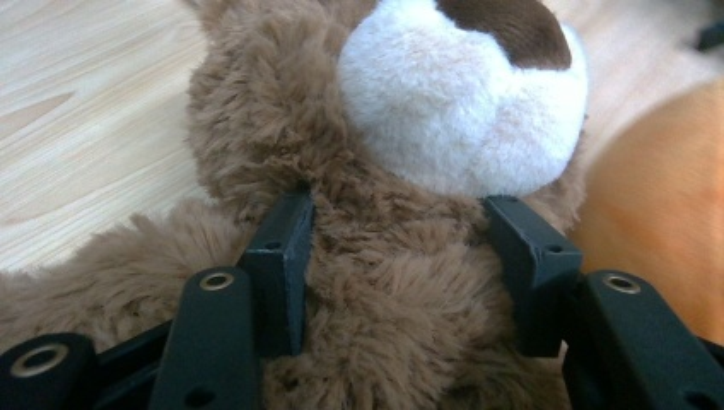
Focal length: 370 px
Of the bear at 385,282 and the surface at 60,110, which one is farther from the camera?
surface at 60,110

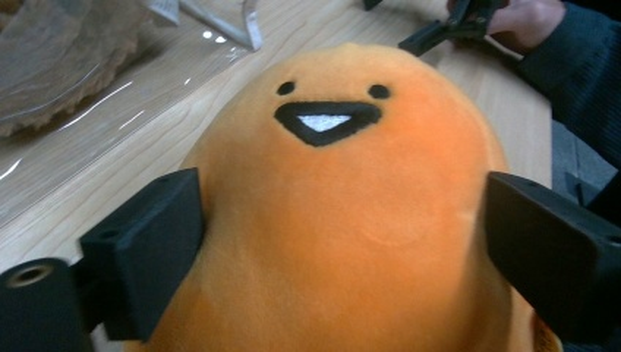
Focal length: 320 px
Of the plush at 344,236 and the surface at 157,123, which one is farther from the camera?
surface at 157,123

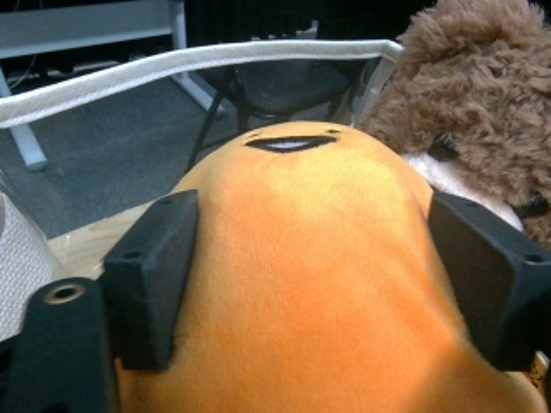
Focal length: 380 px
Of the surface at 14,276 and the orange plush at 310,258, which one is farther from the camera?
surface at 14,276

